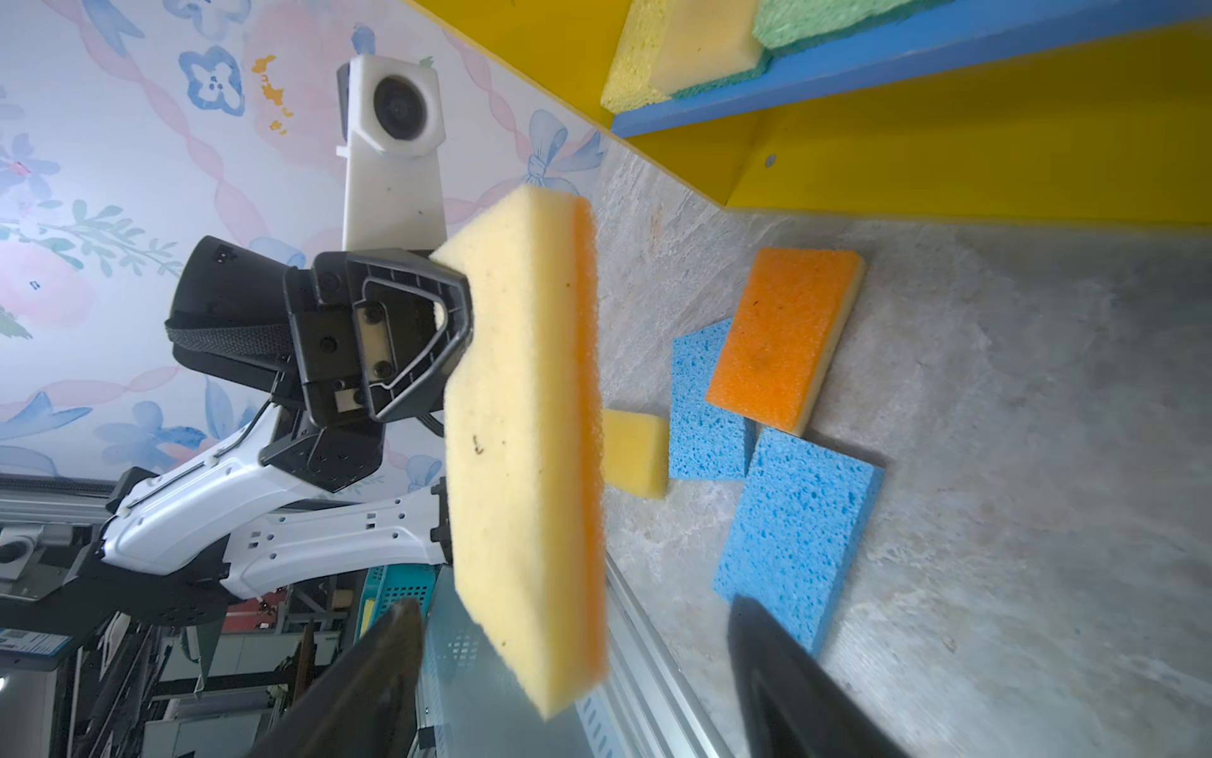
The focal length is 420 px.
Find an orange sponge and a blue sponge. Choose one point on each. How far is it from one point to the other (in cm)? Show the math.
Orange sponge: at (802, 290), depth ≈ 28.7 cm
Blue sponge: at (810, 491), depth ≈ 26.6 cm
Offset across the image ≈ 12.2 cm
Depth offset = 28.7 - 26.6 = 2.1 cm
Total distance = sqrt(offset across the image^2 + depth offset^2) = sqrt(12.2^2 + 2.1^2) = 12.4 cm
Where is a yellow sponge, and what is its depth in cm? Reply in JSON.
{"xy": [633, 433], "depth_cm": 40.4}
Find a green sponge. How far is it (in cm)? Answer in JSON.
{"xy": [793, 24], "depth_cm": 16.9}
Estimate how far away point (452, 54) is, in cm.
55.4
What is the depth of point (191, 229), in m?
0.511
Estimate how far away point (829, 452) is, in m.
0.261
